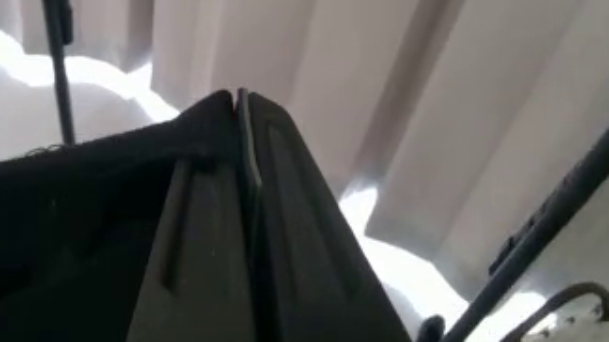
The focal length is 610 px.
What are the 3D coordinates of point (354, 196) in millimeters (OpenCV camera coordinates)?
(94, 51, 1330)

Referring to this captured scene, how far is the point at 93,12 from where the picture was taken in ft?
4.36

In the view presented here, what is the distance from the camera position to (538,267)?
116.8 cm

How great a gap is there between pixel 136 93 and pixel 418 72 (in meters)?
0.70

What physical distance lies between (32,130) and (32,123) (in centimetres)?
2.4

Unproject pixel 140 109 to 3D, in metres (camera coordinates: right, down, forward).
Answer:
(-0.403, -0.148, 1.436)

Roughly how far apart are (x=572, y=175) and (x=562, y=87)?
0.34m

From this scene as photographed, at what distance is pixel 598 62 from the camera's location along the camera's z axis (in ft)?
3.00

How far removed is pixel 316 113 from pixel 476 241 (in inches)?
14.70

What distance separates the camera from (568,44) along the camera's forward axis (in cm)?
92.3

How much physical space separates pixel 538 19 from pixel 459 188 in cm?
35.1

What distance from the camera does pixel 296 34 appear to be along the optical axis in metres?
1.11

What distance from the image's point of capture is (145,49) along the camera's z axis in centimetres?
137.7

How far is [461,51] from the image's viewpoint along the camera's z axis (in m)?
1.01

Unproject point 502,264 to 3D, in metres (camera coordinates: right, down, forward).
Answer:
(0.222, 0.106, 0.775)

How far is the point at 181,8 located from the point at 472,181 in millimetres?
641

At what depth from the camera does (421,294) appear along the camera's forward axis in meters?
1.28

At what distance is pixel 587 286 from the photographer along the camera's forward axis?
2.383 ft
